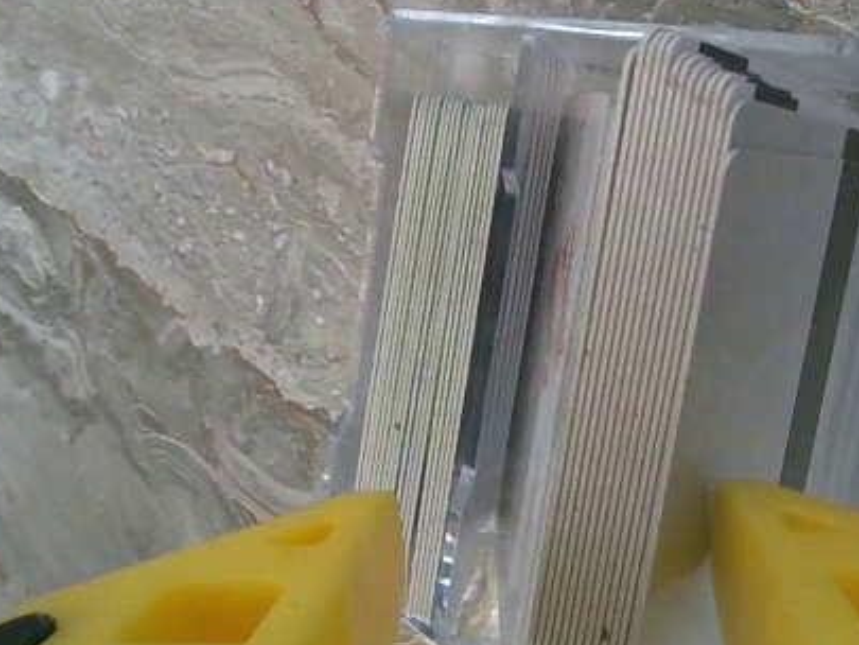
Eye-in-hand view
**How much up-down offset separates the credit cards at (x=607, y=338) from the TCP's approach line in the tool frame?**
up by 2.2 cm

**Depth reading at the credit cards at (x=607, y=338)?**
8.7 cm

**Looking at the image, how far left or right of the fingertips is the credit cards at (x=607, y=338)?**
right by 0.5 cm

